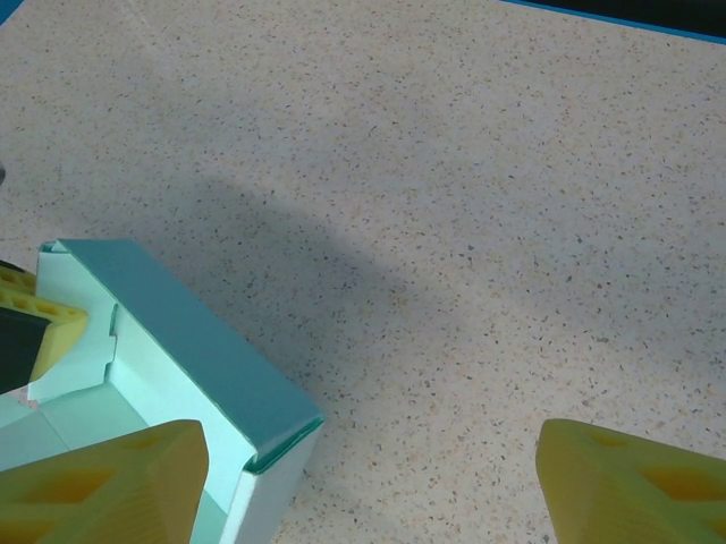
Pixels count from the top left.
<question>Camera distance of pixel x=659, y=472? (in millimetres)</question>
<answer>70 mm.</answer>
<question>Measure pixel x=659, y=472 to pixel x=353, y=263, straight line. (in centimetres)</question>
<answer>27.9 cm.</answer>
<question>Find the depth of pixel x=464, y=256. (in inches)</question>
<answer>13.0 in.</answer>
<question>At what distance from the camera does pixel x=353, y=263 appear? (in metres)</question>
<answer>0.341 m.</answer>
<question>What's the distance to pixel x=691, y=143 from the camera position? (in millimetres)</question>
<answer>338 mm.</answer>
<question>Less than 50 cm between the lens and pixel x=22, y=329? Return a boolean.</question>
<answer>True</answer>
